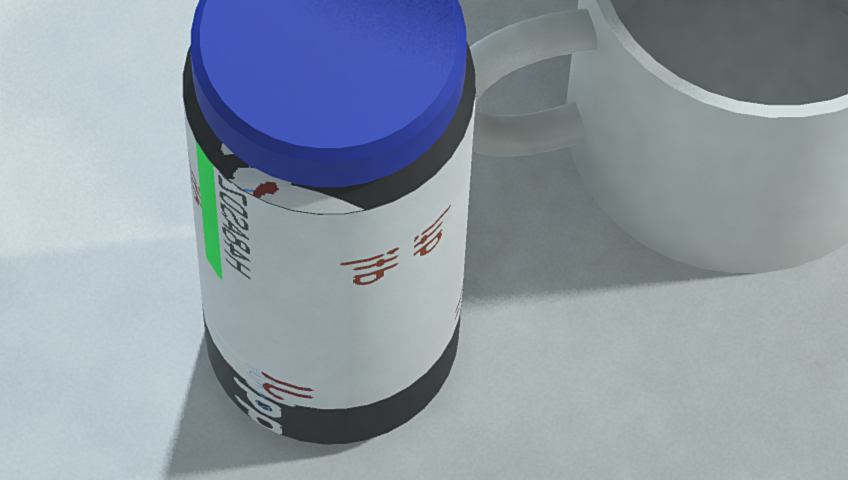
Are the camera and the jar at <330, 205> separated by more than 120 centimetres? Nope
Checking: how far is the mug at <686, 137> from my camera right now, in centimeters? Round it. 76
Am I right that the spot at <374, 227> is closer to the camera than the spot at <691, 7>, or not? Yep
